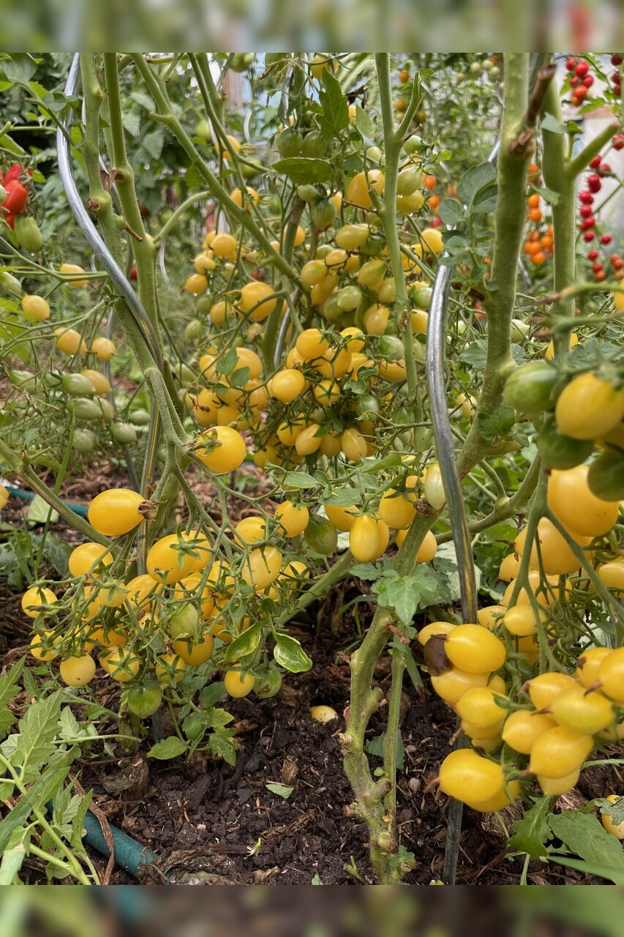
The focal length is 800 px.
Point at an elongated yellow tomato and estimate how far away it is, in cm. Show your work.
Location: (580, 504)
Edge pixels: (551, 471), (607, 532)
Span in the image = √((607 - 551)² + (532 - 471)²) = 83 px
Actual span ≈ 4.3 cm
Depth = focal length · actual span / span in the image = 800 · 4.3 / 83 = 41.4 cm
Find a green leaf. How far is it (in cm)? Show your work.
Location: (37, 736)
Edge pixels: (23, 782), (57, 689)
Span in the image = √((57 - 23)² + (782 - 689)²) = 99 px
Actual span ≈ 6.4 cm
Depth = focal length · actual span / span in the image = 800 · 6.4 / 99 = 51.7 cm
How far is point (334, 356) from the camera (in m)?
0.663
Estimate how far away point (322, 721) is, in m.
0.713
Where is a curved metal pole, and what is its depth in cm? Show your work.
Location: (93, 230)
Edge pixels: (73, 58), (160, 367)
Span in the image = √((160 - 73)² + (367 - 58)²) = 321 px
Actual span ≈ 23.8 cm
Depth = focal length · actual span / span in the image = 800 · 23.8 / 321 = 59.3 cm
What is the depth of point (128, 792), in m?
0.640
